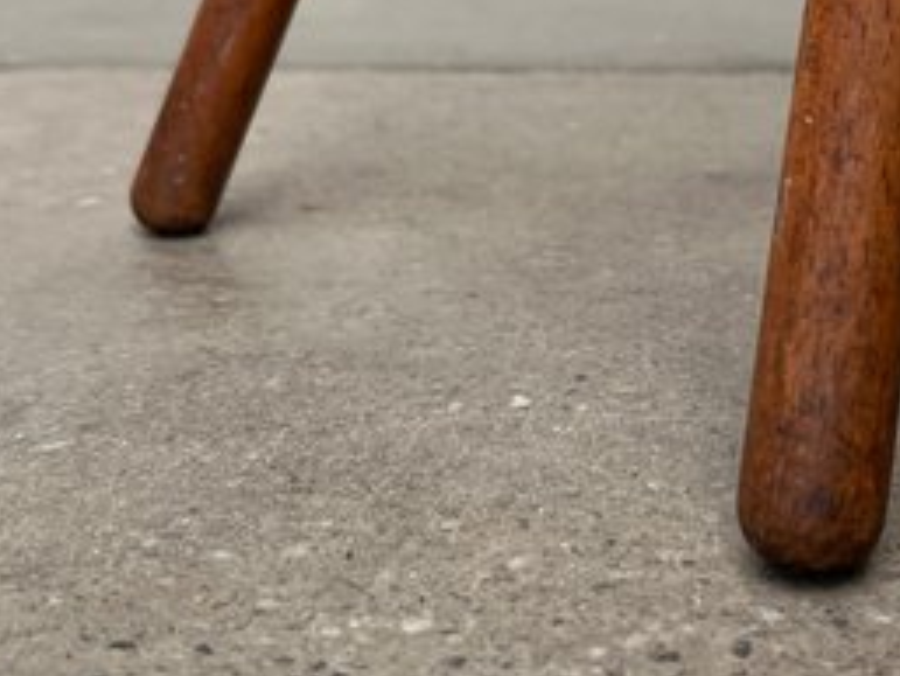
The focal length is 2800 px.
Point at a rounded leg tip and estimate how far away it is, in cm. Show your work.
Position in the image: (810, 541)
Opposite edges: (740, 527), (873, 551)
Size in the image = sqrt((873 - 740)^2 + (551 - 527)^2) = 135 px
True size: about 2.9 cm
Depth = focal length * true size / size in the image = 2800 * 2.9 / 135 = 60.1 cm
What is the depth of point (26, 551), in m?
0.630
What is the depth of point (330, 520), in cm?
64.3
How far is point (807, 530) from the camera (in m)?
0.599
